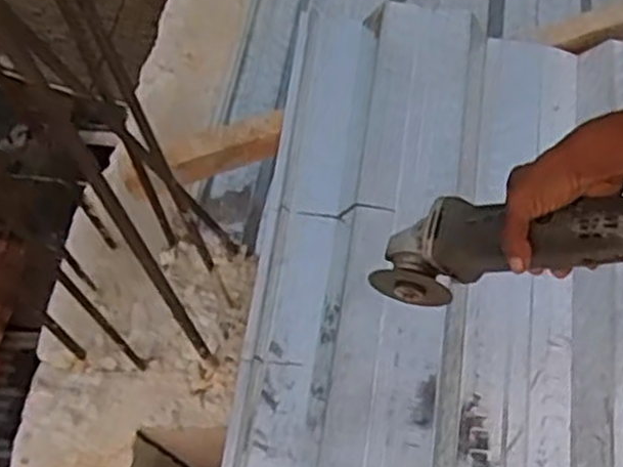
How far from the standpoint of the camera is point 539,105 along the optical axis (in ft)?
3.805

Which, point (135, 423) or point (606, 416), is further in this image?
point (135, 423)

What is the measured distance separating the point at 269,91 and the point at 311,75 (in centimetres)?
17.1

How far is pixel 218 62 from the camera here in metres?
1.393

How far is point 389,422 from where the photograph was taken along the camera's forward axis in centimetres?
88.5

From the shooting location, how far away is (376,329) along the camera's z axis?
936 millimetres

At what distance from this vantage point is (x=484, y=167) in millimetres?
1084

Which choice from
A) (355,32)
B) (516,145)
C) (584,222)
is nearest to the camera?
(584,222)

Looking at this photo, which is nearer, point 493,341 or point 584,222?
point 584,222

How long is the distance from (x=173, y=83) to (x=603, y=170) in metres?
0.934

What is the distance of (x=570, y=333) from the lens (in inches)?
38.16

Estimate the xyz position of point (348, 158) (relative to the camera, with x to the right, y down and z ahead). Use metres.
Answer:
(0.052, -0.101, 1.087)

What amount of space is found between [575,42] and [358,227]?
1.651 ft

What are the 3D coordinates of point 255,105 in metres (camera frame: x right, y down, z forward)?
(-0.086, -0.204, 1.338)

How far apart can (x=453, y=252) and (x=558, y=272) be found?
0.092m

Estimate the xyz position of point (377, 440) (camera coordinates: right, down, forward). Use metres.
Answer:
(0.074, 0.233, 0.871)

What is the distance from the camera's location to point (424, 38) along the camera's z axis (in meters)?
1.151

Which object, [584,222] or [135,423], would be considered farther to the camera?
[135,423]

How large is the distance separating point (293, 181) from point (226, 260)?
16.8 cm

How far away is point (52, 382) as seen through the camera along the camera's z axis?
44.49 inches

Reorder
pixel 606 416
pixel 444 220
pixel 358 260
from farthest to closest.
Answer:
pixel 358 260 → pixel 606 416 → pixel 444 220

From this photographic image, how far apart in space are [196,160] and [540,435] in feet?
1.965

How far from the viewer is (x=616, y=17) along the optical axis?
123.2 centimetres
